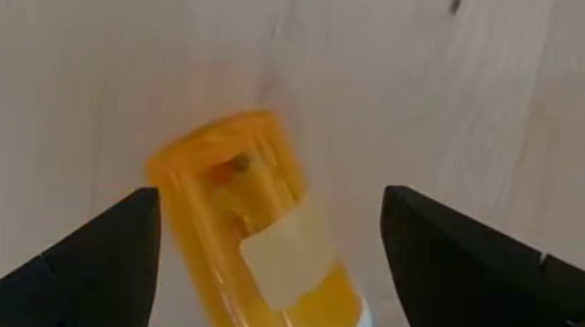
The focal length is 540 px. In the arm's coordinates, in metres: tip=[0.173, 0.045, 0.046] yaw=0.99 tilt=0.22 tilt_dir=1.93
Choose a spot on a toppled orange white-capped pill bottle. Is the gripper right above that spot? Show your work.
Toppled orange white-capped pill bottle: at (263, 254)
Going straight down, the gripper lands at: (245, 167)
Offset right in the image ≈ 0.003 m
Offset up in the image ≈ -0.022 m
Image right, in the arm's axes = (cos(yaw), sin(yaw)) = (cos(0.99), sin(0.99)) = (0.549, 0.836)
Image up, in the arm's axes = (-sin(yaw), cos(yaw)) = (-0.836, 0.549)
Move = offset right * image right + offset up * image up = 0.003 * (0.549, 0.836) + (-0.022) * (-0.836, 0.549) = (0.020, -0.010) m
Target = tip + move = (0.173, 0.045) + (0.020, -0.010) = (0.193, 0.035) m
Distance to move = sqrt(0.020^2 + (-0.010)^2) = 0.022 m
Lined up (within 0.02 m)? 0.022 >= 0.02, so no
